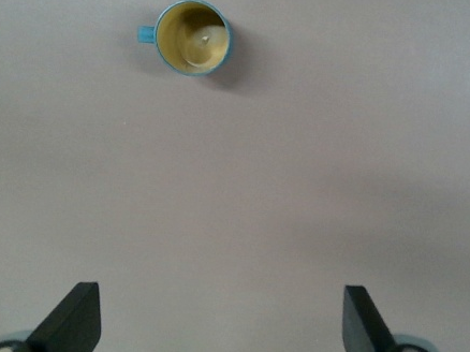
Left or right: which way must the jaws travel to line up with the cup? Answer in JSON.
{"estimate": "left"}
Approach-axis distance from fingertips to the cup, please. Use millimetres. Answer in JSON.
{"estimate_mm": 398}
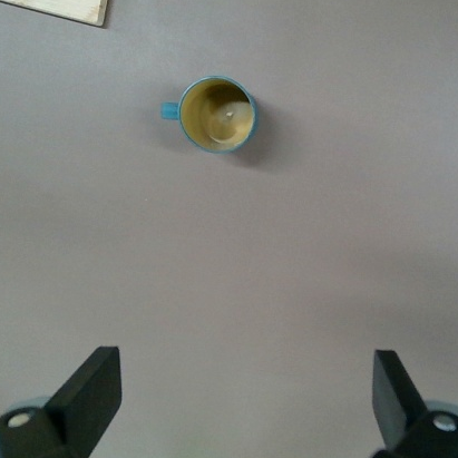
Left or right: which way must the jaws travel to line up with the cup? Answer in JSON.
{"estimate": "left"}
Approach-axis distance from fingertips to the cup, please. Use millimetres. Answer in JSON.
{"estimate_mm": 406}
